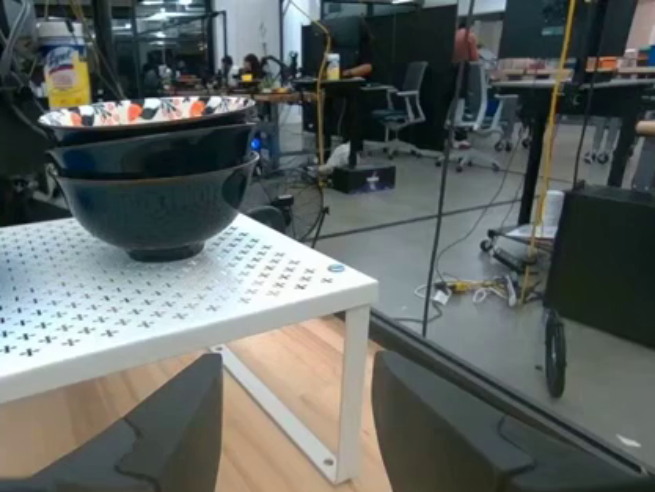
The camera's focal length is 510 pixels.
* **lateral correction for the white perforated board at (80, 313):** Left.
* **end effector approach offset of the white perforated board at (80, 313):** 5 in.
